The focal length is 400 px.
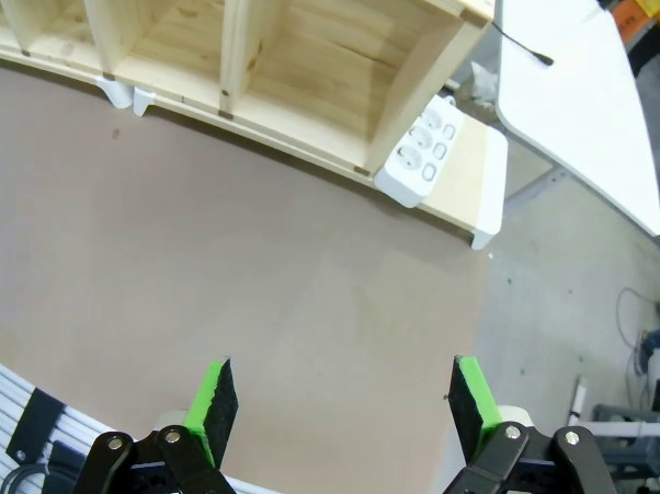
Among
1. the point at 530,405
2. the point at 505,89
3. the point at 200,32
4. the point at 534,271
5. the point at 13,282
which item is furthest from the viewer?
the point at 534,271

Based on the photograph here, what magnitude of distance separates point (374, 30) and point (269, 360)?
1.516 feet

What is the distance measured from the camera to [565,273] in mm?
1772

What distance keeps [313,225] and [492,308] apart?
4.314 feet

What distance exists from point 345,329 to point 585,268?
75.17 inches

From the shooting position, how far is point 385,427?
1.548 feet

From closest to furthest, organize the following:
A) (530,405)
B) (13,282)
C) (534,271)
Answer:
(13,282) → (530,405) → (534,271)

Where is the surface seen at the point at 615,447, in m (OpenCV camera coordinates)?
(1.282, 0.888, 1.276)

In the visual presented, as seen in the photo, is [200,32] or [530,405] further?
[530,405]

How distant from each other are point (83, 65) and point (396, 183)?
1.536 feet

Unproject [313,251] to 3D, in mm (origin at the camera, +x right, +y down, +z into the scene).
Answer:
(-22, 6, 520)

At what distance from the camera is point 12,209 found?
426 mm

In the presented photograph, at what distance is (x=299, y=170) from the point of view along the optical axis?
0.55 metres

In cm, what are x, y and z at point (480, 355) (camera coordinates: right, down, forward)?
(62.2, 44.5, 151.3)

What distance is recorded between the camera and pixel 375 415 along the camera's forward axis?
0.47 metres

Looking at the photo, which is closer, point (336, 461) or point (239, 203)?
point (336, 461)

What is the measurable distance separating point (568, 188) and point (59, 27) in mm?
2367

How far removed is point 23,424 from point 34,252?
0.29 meters

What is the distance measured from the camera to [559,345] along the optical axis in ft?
5.37

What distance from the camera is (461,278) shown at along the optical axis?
22.25 inches

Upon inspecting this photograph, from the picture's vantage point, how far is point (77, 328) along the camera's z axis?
411 millimetres

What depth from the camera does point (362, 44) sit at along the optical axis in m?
0.53

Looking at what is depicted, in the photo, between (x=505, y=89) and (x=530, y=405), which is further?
(x=530, y=405)
